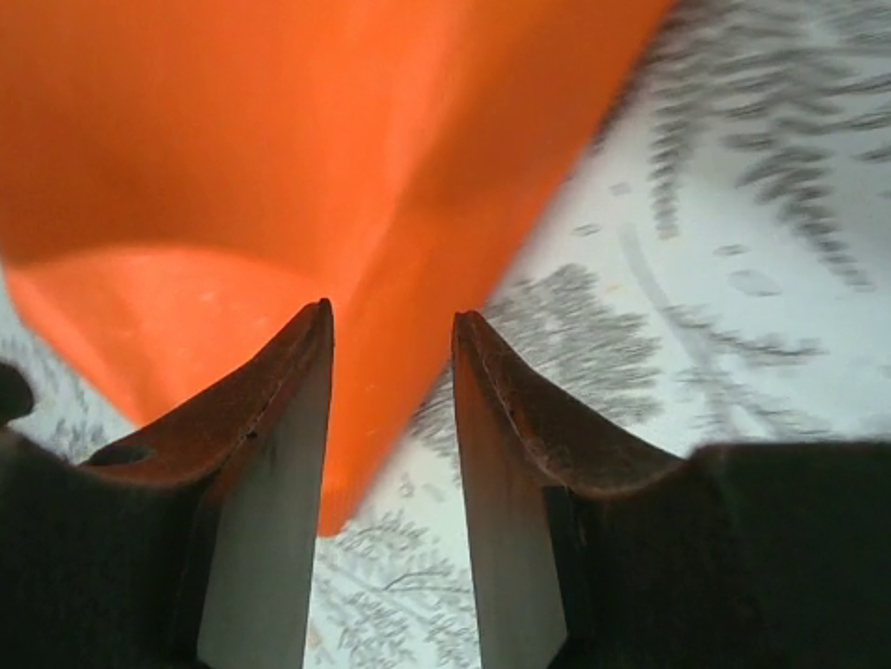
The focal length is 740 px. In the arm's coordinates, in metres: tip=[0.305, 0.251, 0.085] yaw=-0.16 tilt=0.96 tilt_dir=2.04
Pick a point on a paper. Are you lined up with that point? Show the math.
Paper: at (342, 28)
Going straight down, the gripper lands at: (559, 271)
Offset right in the image ≈ -0.038 m
Offset up in the image ≈ 0.064 m
Image right, in the arm's axes = (cos(yaw), sin(yaw)) = (cos(-0.16), sin(-0.16)) = (0.987, -0.159)
Image up, in the arm's axes = (-sin(yaw), cos(yaw)) = (0.159, 0.987)
Move = offset right · image right + offset up · image up = -0.038 · (0.987, -0.159) + 0.064 · (0.159, 0.987) = (-0.027, 0.069) m
New position = tip + move = (0.305, 0.251) + (-0.027, 0.069) = (0.278, 0.320) m
Length of the move = √((-0.027)² + 0.069²) = 0.074 m
Lined up (within 0.02 m)? 0.074 ≥ 0.02, so no
